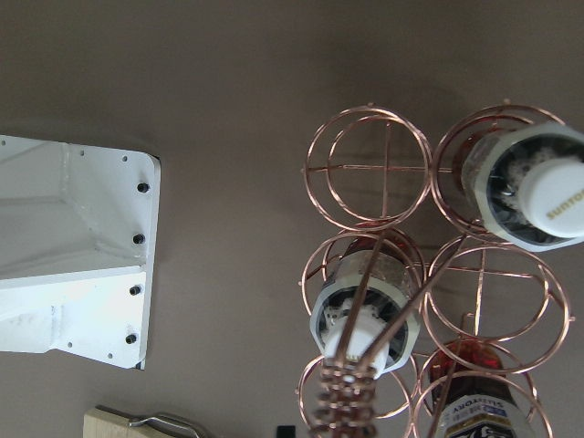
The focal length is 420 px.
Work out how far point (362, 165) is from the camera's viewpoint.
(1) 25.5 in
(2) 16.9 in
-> 2
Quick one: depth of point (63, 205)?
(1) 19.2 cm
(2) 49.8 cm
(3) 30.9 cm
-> 2
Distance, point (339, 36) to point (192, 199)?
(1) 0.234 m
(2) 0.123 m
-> 1
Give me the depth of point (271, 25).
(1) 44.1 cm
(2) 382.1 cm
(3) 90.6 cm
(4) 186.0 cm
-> 1
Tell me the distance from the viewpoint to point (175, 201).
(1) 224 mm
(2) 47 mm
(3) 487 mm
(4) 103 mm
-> 3
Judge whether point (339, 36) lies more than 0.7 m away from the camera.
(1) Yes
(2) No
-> 2
